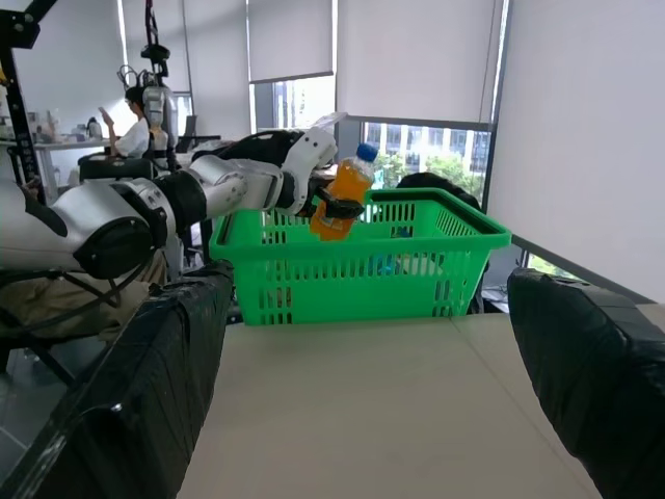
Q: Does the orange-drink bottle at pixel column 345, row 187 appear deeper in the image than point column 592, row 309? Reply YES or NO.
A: YES
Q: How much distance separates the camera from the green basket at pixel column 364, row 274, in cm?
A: About 57.0 centimetres
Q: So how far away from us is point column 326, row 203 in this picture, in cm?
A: About 55.7 centimetres
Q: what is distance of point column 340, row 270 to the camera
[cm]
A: About 55.6 centimetres
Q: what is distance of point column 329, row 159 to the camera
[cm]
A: About 52.5 centimetres
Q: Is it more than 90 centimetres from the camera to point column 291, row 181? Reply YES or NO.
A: NO
